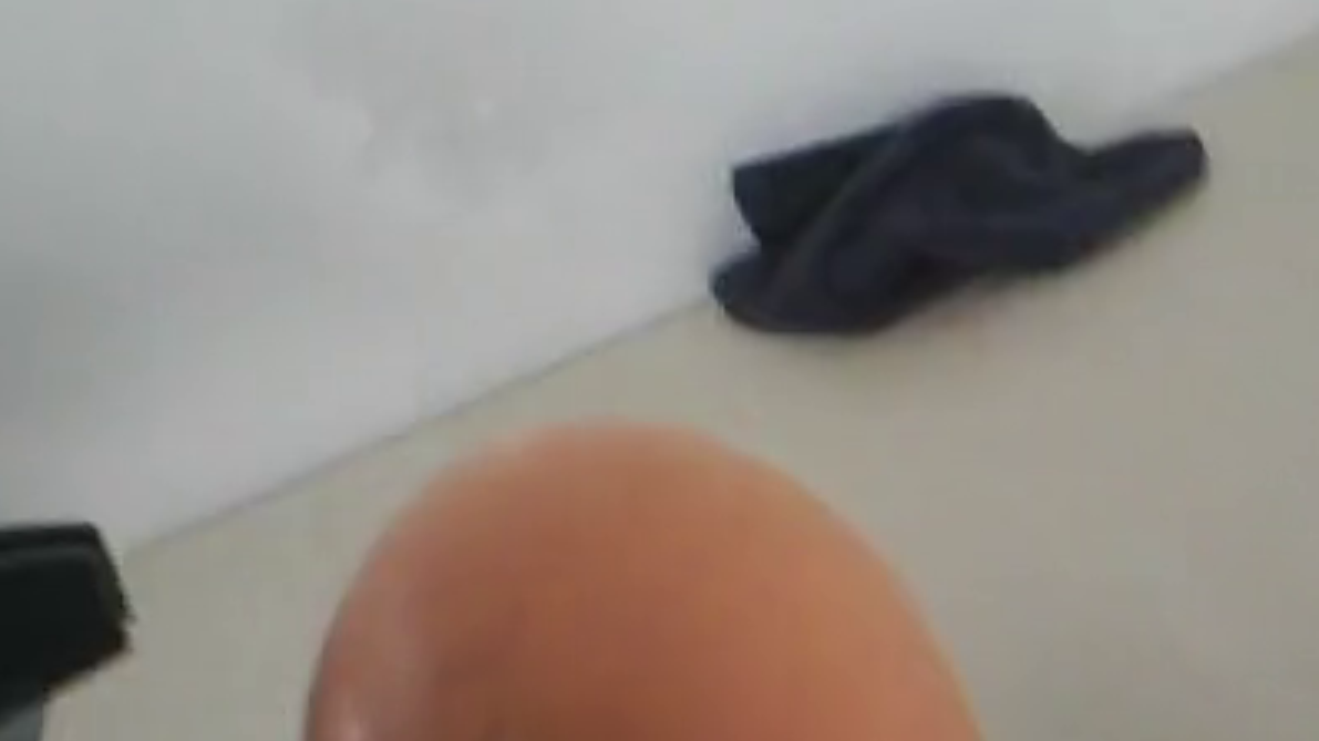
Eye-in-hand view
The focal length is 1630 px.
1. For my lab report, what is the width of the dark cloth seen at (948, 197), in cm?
8.1cm or so.
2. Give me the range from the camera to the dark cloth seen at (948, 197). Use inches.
I'd say 26.7in.
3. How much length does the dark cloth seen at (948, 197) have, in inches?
It's 8.4in long.
